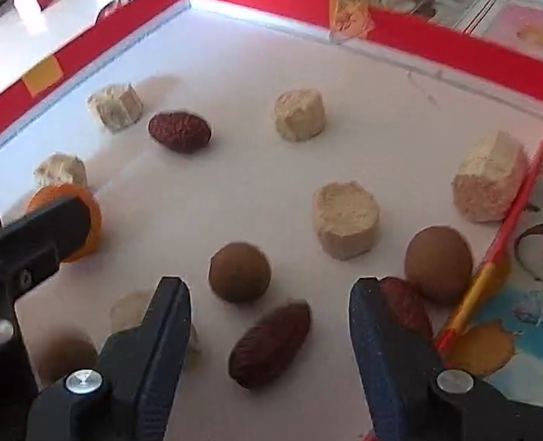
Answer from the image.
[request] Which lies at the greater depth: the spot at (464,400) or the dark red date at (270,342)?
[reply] That's the dark red date at (270,342).
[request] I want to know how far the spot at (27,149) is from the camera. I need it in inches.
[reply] Roughly 9.5 inches.
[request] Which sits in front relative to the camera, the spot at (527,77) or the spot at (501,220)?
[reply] I'd say the spot at (501,220).
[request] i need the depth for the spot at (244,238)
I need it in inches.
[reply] 7.0 inches or so.
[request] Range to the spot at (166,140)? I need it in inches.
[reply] About 8.1 inches.
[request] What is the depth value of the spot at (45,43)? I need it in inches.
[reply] 87.4 inches from the camera.
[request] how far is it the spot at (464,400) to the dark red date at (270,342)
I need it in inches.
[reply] About 2.9 inches.
